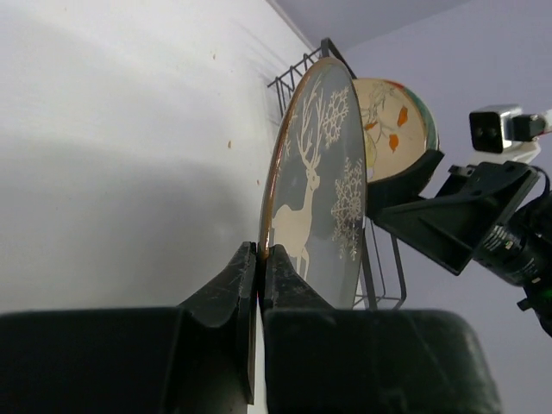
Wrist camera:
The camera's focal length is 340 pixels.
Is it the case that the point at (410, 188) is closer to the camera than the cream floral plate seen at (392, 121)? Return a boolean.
True

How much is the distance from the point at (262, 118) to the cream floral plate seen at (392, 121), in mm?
192 millimeters

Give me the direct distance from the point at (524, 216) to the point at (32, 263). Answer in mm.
379 millimeters

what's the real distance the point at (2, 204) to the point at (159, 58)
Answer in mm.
203 millimeters

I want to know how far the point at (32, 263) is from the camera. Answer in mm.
192 millimeters

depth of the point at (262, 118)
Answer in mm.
493 millimeters

